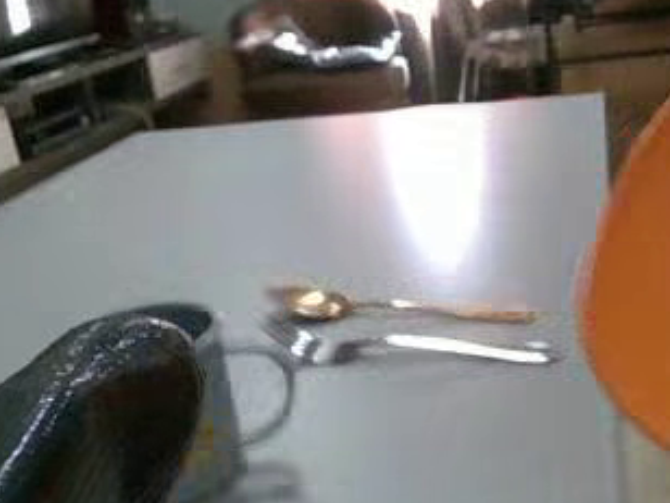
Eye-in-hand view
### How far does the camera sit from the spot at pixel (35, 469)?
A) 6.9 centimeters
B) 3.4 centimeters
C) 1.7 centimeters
A) 6.9 centimeters

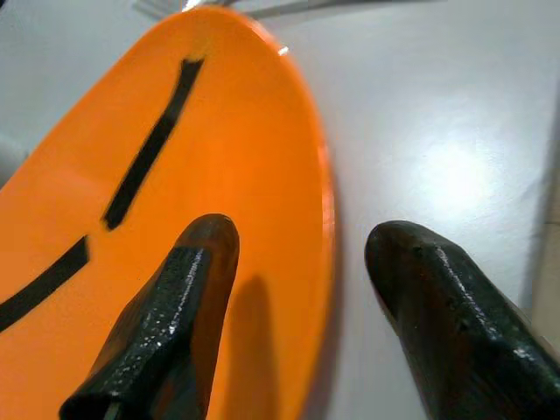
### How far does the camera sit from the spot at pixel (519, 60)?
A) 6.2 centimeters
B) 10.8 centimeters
B) 10.8 centimeters

